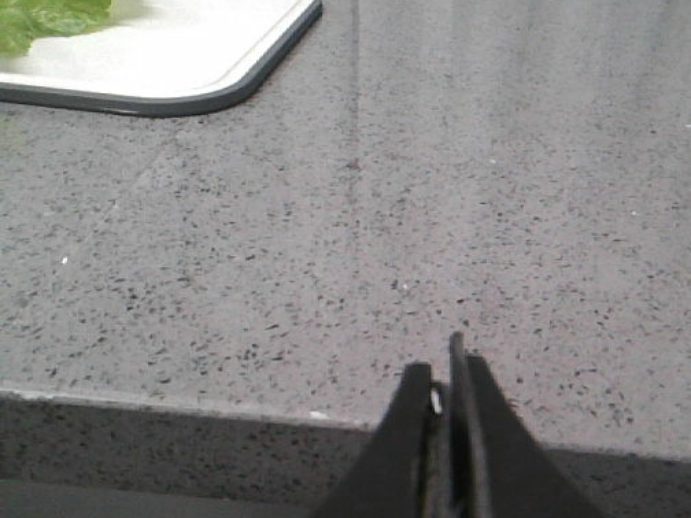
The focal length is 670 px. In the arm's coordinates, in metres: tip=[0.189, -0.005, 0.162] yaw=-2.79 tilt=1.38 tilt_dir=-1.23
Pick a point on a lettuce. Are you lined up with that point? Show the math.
Lettuce: pixel (62, 0)
Spot straight below the gripper: below the picture
Offset right in the picture: about -0.222 m
Offset up in the picture: about 0.329 m
Picture right, in the arm's axes = (cos(yaw), sin(yaw)) = (cos(-2.79), sin(-2.79)) = (-0.939, -0.344)
Picture up, in the arm's axes = (-sin(yaw), cos(yaw)) = (0.344, -0.939)
Move = offset right * picture right + offset up * picture up = -0.222 * (-0.939, -0.344) + 0.329 * (0.344, -0.939) = (0.322, -0.233) m
Goal = tip + move = (0.189, -0.005) + (0.322, -0.233) = (0.511, -0.238) m
Distance to move = sqrt(0.322^2 + (-0.233)^2) = 0.397 m
Lined up (within 0.02 m)? 0.397 >= 0.02, so no
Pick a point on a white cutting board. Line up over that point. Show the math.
White cutting board: pixel (184, 37)
Spot straight below the gripper: below the picture
Offset right in the picture: about -0.153 m
Offset up in the picture: about 0.326 m
Picture right, in the arm's axes = (cos(yaw), sin(yaw)) = (cos(-2.79), sin(-2.79)) = (-0.939, -0.344)
Picture up, in the arm's axes = (-sin(yaw), cos(yaw)) = (0.344, -0.939)
Move = offset right * picture right + offset up * picture up = -0.153 * (-0.939, -0.344) + 0.326 * (0.344, -0.939) = (0.256, -0.253) m
Goal = tip + move = (0.189, -0.005) + (0.256, -0.253) = (0.445, -0.258) m
Distance to move = sqrt(0.256^2 + (-0.253)^2) = 0.360 m
Lined up before moving (within 0.02 m)? 0.360 >= 0.02, so no
